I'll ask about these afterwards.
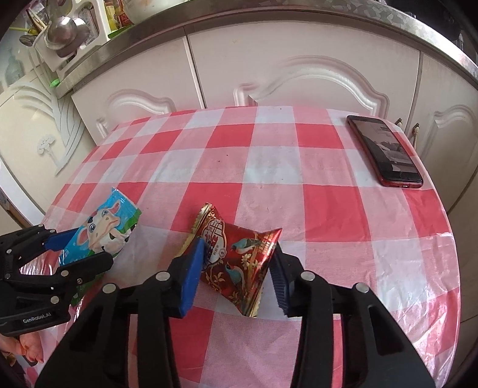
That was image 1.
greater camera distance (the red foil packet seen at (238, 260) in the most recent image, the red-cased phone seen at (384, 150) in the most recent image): the red-cased phone
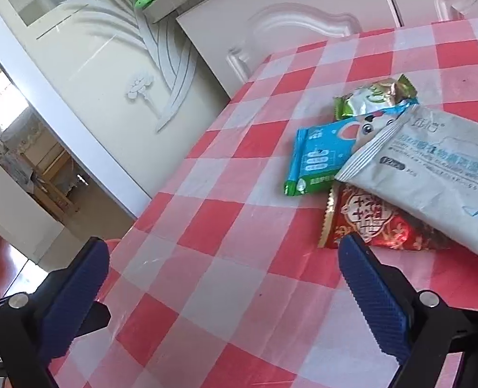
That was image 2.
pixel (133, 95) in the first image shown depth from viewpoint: 12.5 in
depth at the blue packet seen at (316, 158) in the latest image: 9.0 in
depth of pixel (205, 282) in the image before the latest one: 4.6 in
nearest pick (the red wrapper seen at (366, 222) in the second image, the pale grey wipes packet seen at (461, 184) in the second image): the pale grey wipes packet
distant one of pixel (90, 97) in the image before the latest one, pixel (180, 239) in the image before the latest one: pixel (90, 97) in the image before the latest one
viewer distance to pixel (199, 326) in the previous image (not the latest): 3.9 in
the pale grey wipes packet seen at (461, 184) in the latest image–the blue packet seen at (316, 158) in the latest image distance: 4.7 in
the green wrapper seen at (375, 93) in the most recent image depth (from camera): 8.7 in
